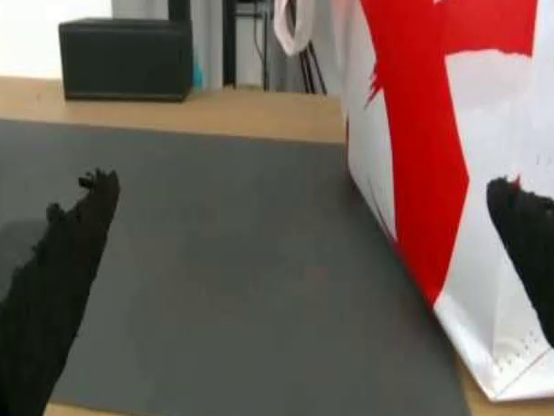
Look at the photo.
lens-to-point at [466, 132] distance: 21.4 centimeters
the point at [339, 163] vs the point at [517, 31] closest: The point at [517, 31]
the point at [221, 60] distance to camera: 155.0 centimeters
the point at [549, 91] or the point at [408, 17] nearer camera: The point at [549, 91]
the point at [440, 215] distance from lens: 23.4 centimeters
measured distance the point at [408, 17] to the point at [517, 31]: 5.4 centimeters
